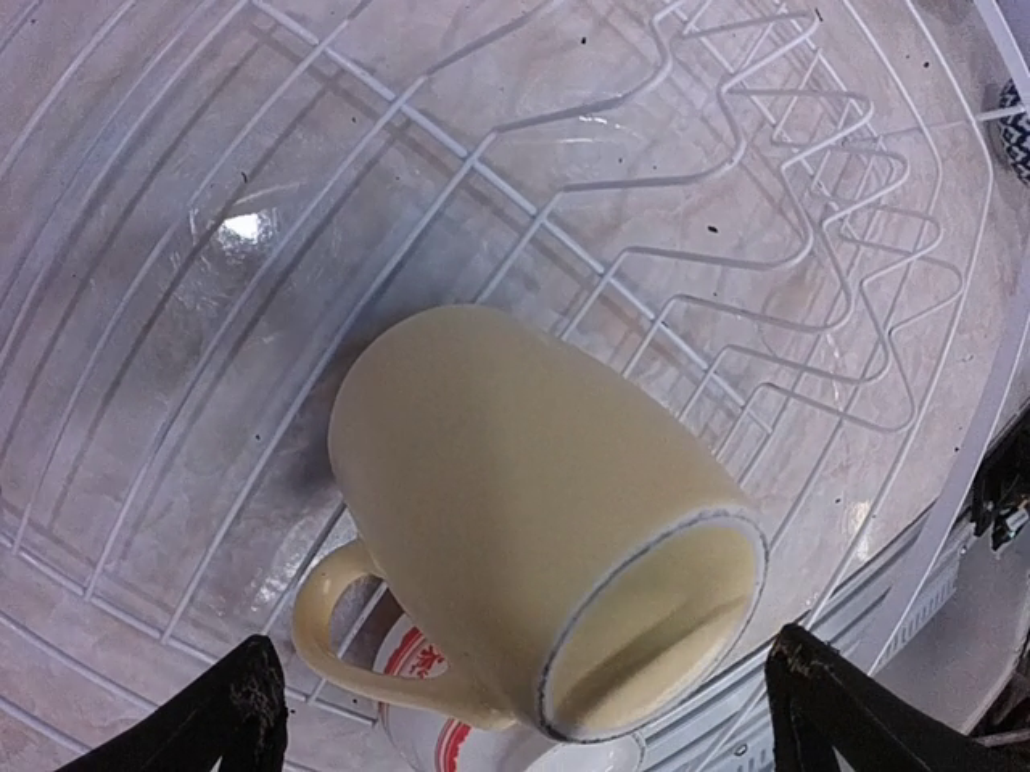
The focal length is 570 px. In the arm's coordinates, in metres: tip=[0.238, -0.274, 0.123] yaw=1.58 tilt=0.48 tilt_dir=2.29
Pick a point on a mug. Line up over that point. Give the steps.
Mug: at (567, 542)
Going straight down, the gripper lands at: (524, 668)
Error right in the image ≈ 0.007 m
Error up in the image ≈ 0.025 m
Image right, in the arm's axes = (cos(yaw), sin(yaw)) = (cos(1.58), sin(1.58)) = (-0.009, 1.000)
Image up, in the arm's axes = (-sin(yaw), cos(yaw)) = (-1.000, -0.009)
Move = error right * image right + error up * image up = 0.007 * (-0.009, 1.000) + 0.025 * (-1.000, -0.009) = (-0.025, 0.007) m
Target = tip + move = (0.238, -0.274) + (-0.025, 0.007) = (0.213, -0.267) m
Distance to move = sqrt((-0.025)^2 + 0.007^2) = 0.026 m
Lined up before the move (within 0.02 m)? 0.026 >= 0.02, so no
